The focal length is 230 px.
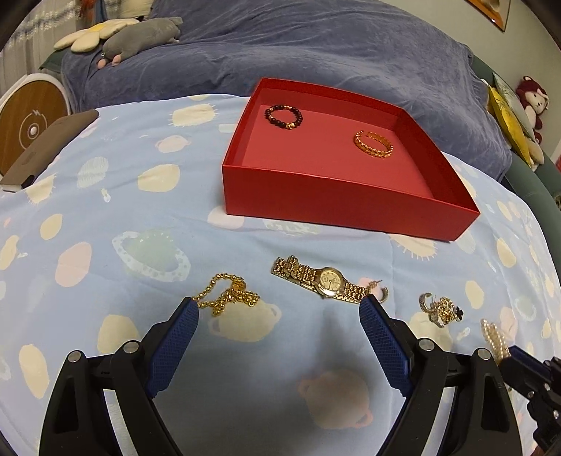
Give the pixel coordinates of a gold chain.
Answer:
(227, 293)

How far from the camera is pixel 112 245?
145 millimetres

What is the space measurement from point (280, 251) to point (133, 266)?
11.1 centimetres

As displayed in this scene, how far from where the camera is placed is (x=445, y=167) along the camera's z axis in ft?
0.704

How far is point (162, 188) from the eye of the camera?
0.189 m

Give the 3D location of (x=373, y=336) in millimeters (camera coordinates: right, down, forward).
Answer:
(44, 51, 92)

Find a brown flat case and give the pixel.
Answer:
(48, 150)

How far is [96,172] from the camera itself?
192 millimetres

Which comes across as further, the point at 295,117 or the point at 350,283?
the point at 295,117

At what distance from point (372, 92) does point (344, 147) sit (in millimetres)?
567

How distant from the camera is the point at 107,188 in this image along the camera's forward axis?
18.0 centimetres

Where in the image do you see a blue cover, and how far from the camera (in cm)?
(316, 48), 77.9 cm

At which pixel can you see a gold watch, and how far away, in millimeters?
(323, 279), 154 millimeters

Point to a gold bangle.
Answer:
(373, 144)

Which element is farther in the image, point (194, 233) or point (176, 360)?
point (194, 233)

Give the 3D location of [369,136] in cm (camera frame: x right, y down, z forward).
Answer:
(13.2, -13.9, 30.2)

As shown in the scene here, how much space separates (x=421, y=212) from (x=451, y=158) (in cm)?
32.6

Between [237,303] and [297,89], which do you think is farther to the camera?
[297,89]

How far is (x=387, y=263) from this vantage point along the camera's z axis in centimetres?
17.1

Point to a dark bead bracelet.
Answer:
(284, 116)

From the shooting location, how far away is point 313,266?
0.161 m

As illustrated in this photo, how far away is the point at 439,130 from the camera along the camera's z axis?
66.8 centimetres
